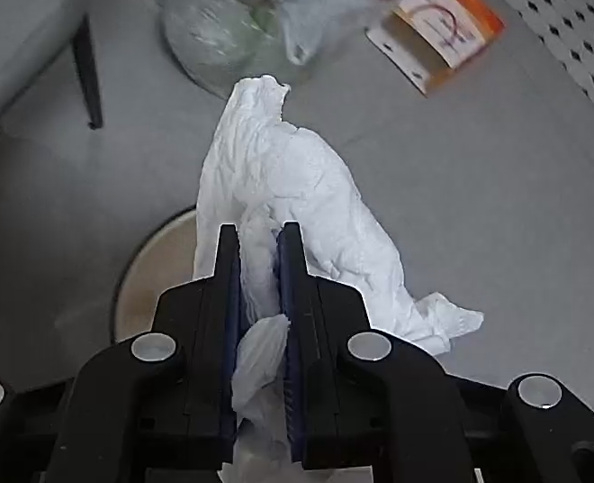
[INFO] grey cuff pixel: no grey cuff in view
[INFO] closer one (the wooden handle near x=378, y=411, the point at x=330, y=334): not in the image
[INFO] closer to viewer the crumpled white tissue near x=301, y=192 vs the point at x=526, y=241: the crumpled white tissue near x=301, y=192
